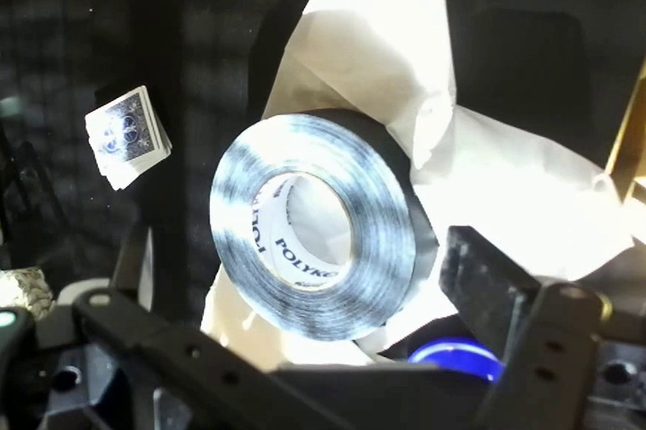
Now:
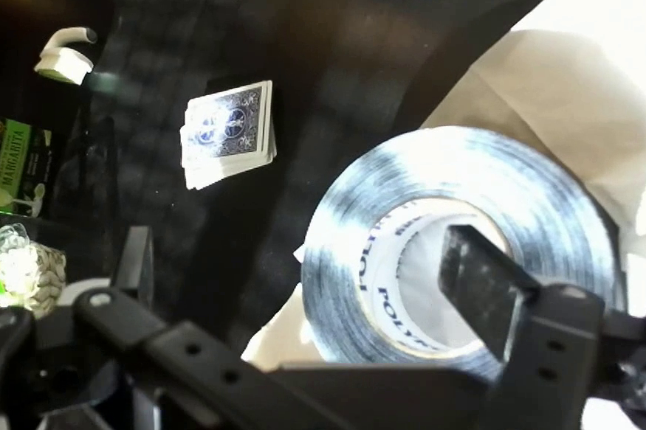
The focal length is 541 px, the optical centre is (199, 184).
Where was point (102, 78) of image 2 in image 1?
[4, 105]
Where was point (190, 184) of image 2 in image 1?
[115, 187]
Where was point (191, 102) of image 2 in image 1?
[87, 117]
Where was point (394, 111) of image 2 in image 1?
[245, 91]
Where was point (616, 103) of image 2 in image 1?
[387, 62]
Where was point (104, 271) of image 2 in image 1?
[78, 273]
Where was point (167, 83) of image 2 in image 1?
[61, 101]
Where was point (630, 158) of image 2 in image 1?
[405, 104]
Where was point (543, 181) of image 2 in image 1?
[348, 146]
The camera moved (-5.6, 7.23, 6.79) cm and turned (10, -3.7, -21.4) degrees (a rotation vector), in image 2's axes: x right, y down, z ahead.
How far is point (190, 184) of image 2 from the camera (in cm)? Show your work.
Match in image 1: (115, 187)
Lens distortion: small
Without the rotation = (115, 187) rotated by (-10, 3.7, 21.4) degrees = (136, 255)
Parallax in y = 255 - 184 = 71 px
Pixels from centre = 255 - 184 = 71 px
Depth = (focal length * move down - pixels from centre * move ahead) / parallax = (541 * 7.23 - 71 * 6.79) / 71 = (3911.43 - 482.09) / 71 = 3429.34 / 71 = 48.3 cm
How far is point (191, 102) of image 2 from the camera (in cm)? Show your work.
Match in image 1: (87, 117)
Lens distortion: small
Without the rotation = (87, 117) rotated by (-10, 3.7, 21.4) degrees = (138, 181)
Parallax in y = 181 - 102 = 79 px
Pixels from centre = 181 - 184 = -3 px
Depth = (focal length * move down - pixels from centre * move ahead) / parallax = (541 * 7.23 - (-3) * 6.79) / 79 = (3911.43 - (-20.37)) / 79 = 3931.8 / 79 = 49.8 cm
